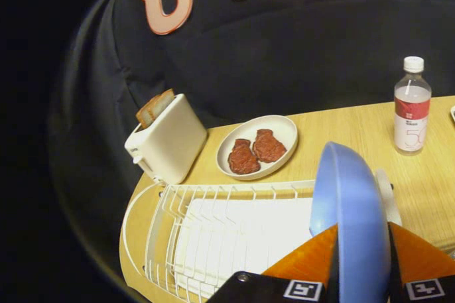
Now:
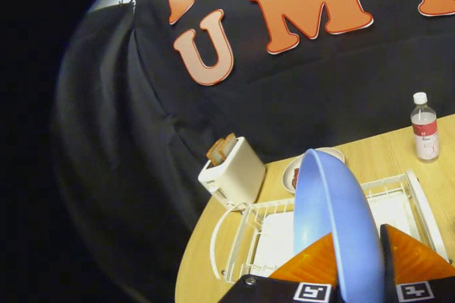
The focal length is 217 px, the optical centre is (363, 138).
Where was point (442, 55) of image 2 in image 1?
[445, 24]
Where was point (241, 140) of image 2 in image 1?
[179, 98]
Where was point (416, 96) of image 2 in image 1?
[409, 60]
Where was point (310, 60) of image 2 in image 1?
[278, 7]
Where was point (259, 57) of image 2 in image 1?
[219, 2]
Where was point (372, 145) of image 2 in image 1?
[337, 120]
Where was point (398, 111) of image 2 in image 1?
[378, 79]
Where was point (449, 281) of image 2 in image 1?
on the gripper
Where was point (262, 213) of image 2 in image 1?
[189, 197]
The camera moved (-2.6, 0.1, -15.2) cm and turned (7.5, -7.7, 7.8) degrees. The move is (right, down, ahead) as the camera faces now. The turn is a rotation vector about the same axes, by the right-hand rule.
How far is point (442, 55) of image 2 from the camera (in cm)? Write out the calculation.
In image 1: (445, 24)
Lens distortion: too large to triangulate
Depth ≈ 61.9 cm
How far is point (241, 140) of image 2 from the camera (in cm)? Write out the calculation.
In image 1: (179, 98)
Lens distortion: too large to triangulate
Depth ≈ 58.8 cm
